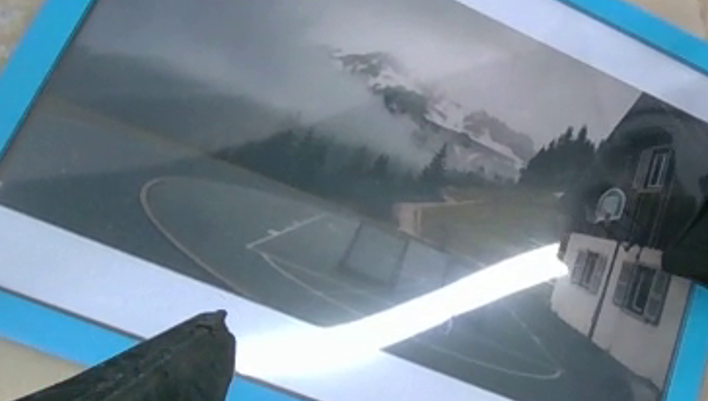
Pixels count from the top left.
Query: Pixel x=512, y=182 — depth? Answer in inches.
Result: Its depth is about 20.6 inches.
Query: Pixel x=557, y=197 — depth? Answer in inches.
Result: Its depth is about 20.7 inches.
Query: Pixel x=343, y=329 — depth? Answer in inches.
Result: Its depth is about 19.3 inches.
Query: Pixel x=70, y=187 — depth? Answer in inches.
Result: Its depth is about 19.3 inches.
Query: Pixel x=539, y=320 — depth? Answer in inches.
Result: Its depth is about 20.0 inches.
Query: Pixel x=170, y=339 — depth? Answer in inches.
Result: Its depth is about 5.3 inches.
